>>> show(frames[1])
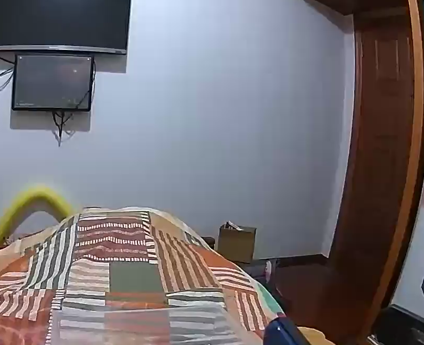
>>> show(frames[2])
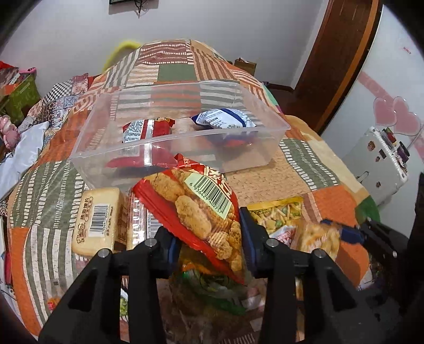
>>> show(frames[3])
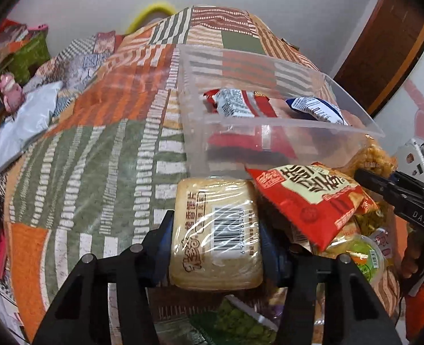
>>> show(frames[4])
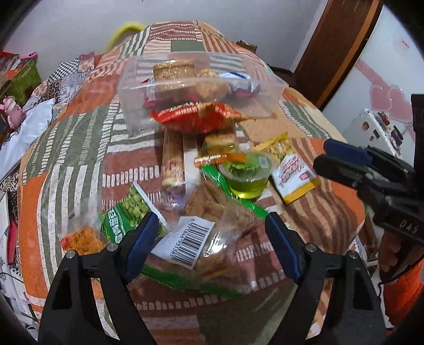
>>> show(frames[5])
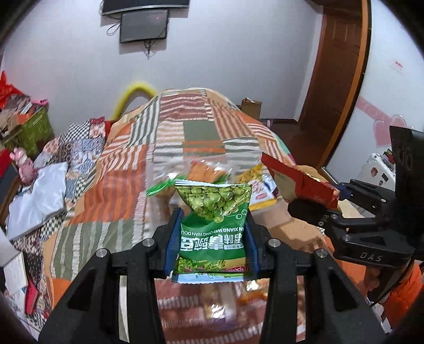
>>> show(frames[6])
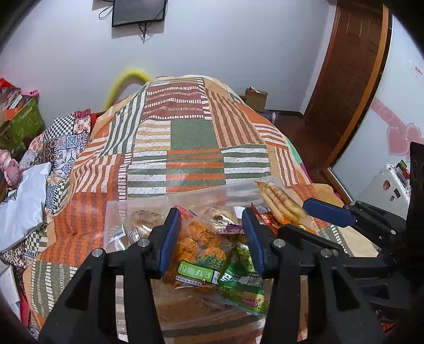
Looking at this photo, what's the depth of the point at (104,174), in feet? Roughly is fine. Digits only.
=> 1
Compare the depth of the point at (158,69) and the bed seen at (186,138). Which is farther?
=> point at (158,69)
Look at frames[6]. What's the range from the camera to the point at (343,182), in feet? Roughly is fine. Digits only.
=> 3
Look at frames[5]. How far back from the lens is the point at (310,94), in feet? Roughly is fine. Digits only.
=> 6
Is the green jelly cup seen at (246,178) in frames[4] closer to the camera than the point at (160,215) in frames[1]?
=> yes
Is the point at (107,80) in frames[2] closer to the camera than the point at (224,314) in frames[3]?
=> no
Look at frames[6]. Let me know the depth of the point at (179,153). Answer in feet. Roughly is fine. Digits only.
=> 1
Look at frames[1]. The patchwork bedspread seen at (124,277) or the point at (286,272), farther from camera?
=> point at (286,272)
